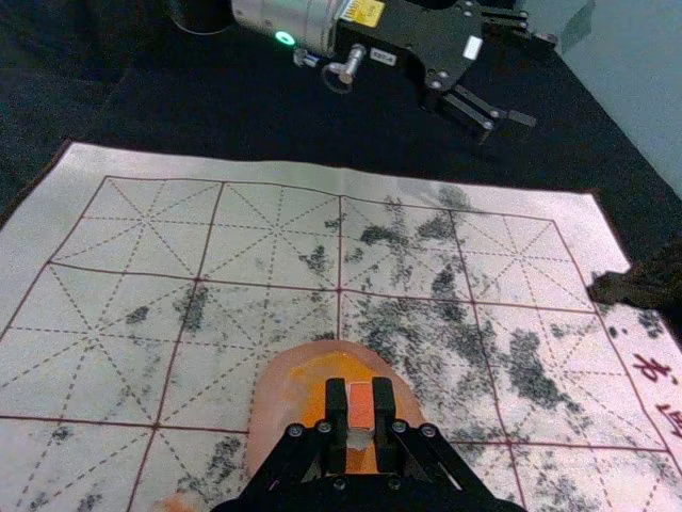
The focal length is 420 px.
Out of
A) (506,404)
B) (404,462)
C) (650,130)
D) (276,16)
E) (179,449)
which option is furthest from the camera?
(650,130)

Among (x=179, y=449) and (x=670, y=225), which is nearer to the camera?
(x=179, y=449)

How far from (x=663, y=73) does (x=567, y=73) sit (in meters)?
0.160

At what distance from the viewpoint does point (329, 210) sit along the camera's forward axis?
0.350m

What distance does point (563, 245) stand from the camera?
0.359m

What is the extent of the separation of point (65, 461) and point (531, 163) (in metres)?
0.455

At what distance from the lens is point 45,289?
0.887 ft

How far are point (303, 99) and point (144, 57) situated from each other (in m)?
0.202

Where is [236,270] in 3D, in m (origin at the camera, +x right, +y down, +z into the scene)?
(-0.073, 0.010, 0.299)

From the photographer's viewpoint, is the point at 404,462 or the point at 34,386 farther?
the point at 34,386

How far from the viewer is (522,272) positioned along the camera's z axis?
333mm

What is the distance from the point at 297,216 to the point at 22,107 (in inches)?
31.94

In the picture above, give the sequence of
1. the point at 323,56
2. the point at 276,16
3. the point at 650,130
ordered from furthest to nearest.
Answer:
1. the point at 650,130
2. the point at 323,56
3. the point at 276,16

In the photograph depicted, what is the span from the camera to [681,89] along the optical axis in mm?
444

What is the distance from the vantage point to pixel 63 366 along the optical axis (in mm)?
240

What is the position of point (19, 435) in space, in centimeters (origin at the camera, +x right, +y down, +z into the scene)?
(-16.4, 9.2, 21.4)

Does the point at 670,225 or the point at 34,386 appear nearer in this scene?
the point at 34,386

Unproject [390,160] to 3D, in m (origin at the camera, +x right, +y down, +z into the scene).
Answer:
(0.051, -0.093, 0.408)

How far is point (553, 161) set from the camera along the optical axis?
1.463ft

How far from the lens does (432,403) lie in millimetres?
253

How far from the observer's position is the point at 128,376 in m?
0.241

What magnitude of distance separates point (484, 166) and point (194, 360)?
1.072ft

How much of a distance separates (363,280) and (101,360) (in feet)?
0.575
